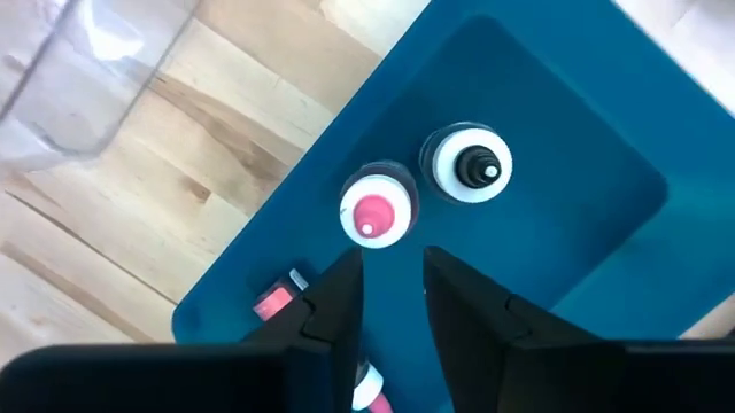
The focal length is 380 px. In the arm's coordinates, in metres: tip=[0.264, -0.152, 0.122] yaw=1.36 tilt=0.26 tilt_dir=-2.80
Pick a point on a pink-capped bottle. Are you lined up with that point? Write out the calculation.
Pink-capped bottle: at (378, 215)
Where the gripper would land: (405, 243)
Error right in the picture: about -0.010 m
Error up in the picture: about 0.011 m
Picture right, in the arm's axes = (cos(yaw), sin(yaw)) = (cos(1.36), sin(1.36)) = (0.209, 0.978)
Picture up, in the arm's axes = (-sin(yaw), cos(yaw)) = (-0.978, 0.209)
Move = error right * picture right + error up * picture up = -0.010 * (0.209, 0.978) + 0.011 * (-0.978, 0.209) = (-0.013, -0.007) m
Target = tip + move = (0.264, -0.152) + (-0.013, -0.007) = (0.251, -0.159) m
Length of the move = sqrt((-0.013)^2 + (-0.007)^2) = 0.015 m
Lined up (within 0.02 m)? 0.015 < 0.02, so yes
